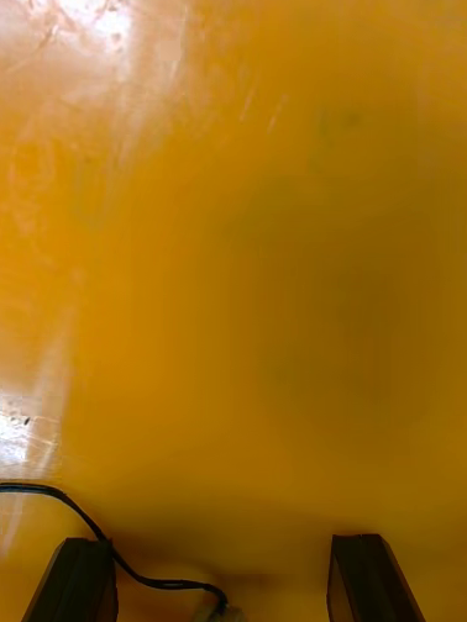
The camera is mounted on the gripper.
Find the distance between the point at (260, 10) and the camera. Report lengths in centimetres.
6.8
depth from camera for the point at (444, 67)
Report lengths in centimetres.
7.1
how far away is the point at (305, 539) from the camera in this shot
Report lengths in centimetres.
9.9
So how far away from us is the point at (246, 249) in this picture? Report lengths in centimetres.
7.9
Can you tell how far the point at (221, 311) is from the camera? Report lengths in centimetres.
8.3
